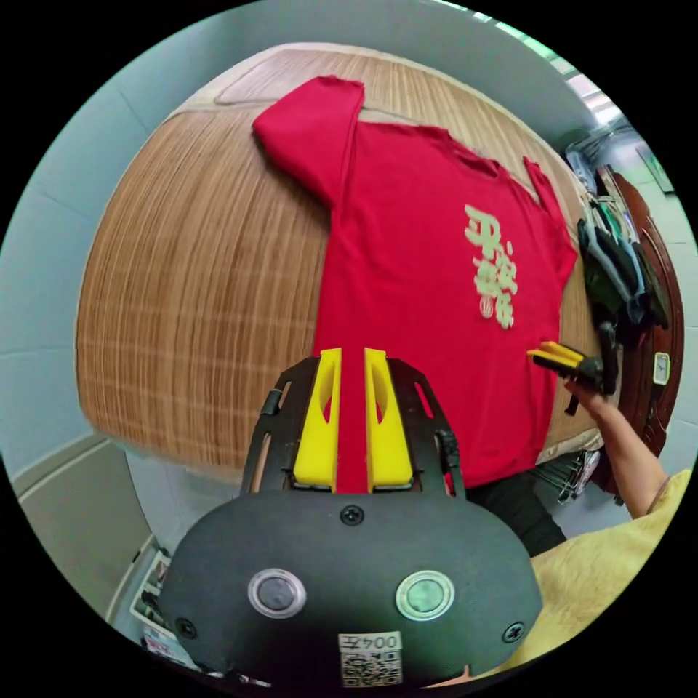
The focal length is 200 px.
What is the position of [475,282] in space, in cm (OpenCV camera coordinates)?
(19.1, -11.4, 27.0)

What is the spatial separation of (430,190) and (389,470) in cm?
37.1

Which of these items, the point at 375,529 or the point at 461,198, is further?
the point at 461,198

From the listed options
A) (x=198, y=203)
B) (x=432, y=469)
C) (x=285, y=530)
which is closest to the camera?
(x=285, y=530)

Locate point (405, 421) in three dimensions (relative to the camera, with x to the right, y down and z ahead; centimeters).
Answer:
(2.2, 2.7, 8.0)

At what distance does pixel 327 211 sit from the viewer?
230 millimetres

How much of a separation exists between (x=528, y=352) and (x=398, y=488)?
394 millimetres

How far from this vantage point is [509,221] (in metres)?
0.28

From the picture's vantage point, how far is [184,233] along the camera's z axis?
0.630 ft

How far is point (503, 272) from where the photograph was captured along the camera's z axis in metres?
0.28

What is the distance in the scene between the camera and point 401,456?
68 mm

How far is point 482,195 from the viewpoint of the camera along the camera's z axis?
26.5 centimetres

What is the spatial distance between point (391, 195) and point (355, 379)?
0.26 meters

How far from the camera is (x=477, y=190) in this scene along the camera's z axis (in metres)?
0.26

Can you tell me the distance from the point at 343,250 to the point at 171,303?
0.754 feet

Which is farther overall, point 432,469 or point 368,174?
point 368,174

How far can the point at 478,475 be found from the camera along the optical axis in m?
0.28

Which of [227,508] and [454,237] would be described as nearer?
[227,508]

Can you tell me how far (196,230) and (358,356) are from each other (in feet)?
0.91

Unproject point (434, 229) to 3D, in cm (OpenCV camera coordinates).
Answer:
(12.2, -18.6, 25.4)

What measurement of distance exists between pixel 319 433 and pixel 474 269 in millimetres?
326

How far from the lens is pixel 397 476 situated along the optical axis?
6.2cm

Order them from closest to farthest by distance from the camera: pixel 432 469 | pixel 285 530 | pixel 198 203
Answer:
pixel 285 530 → pixel 432 469 → pixel 198 203
